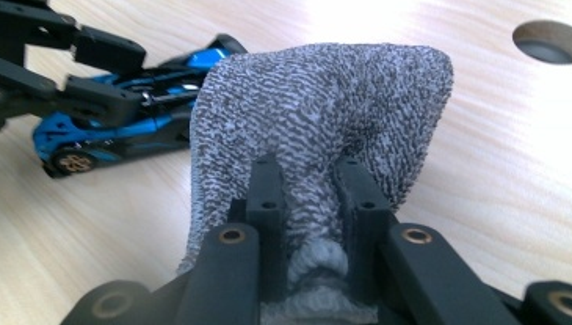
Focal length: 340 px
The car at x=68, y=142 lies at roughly 19.9 cm from the camera.
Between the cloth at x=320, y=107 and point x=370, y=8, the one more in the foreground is the cloth at x=320, y=107.
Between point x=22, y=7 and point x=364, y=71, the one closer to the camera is point x=364, y=71.
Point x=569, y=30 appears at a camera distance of 25.3 cm.
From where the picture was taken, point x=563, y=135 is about 20.4 cm away.
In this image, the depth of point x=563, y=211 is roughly 18.0 cm.
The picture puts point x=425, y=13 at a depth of 27.5 cm.
